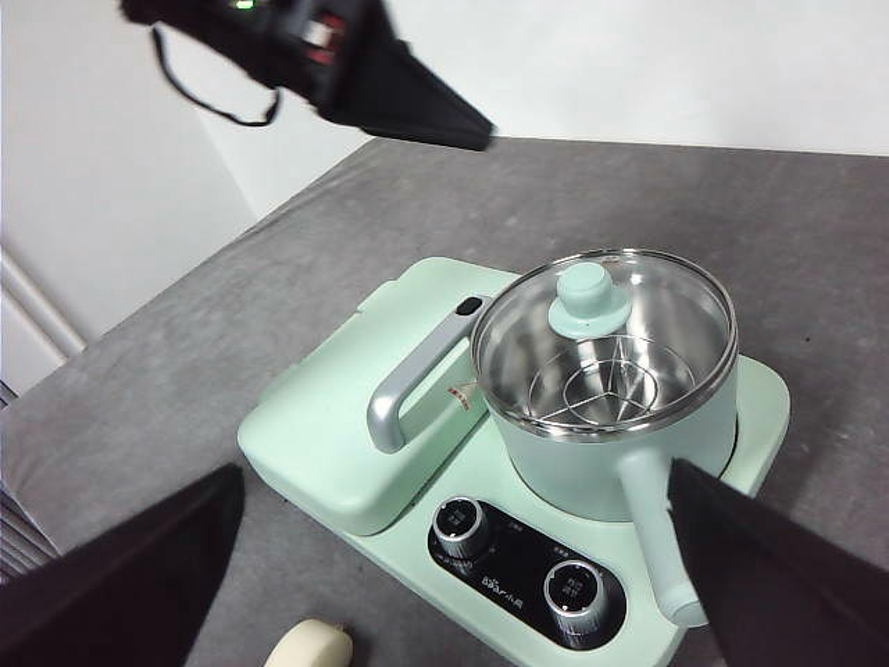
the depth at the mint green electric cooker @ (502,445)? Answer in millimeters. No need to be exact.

447

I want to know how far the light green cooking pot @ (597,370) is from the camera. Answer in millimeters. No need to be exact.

400

